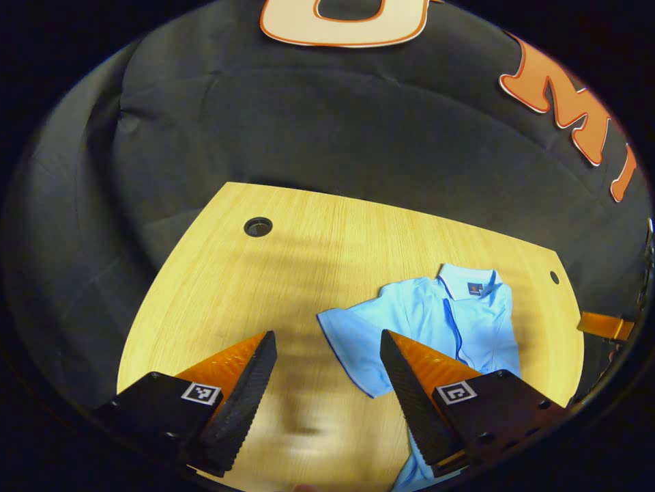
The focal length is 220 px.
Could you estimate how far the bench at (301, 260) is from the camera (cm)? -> 37.1 cm
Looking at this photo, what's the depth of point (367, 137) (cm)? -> 34.8 cm
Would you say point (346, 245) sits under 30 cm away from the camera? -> Nope
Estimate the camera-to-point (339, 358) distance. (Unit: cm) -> 25.4 cm
